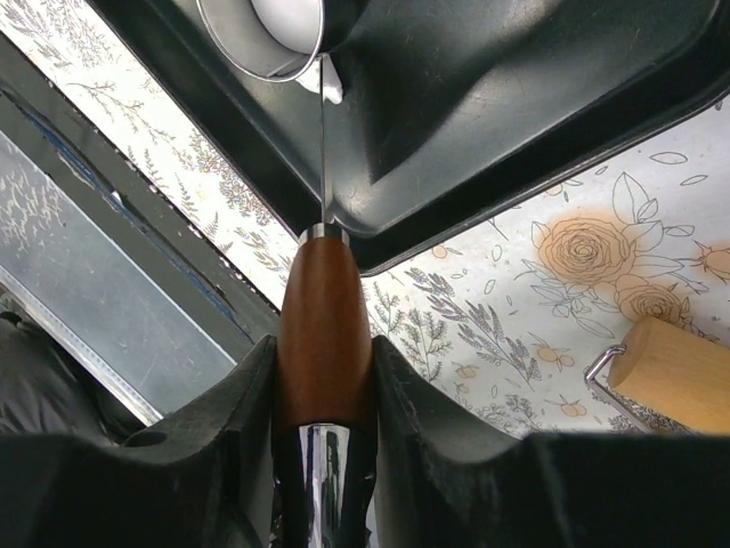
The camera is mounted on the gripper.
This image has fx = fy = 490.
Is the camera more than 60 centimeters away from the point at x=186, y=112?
No.
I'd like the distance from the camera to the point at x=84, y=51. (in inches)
Around 13.1 inches.
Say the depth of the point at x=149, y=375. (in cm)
Around 67.0 centimeters.
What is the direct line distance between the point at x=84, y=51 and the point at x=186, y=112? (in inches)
Around 4.7 inches.
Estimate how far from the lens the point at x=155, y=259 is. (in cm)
Around 45.4 centimeters.
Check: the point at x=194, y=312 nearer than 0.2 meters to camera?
No.
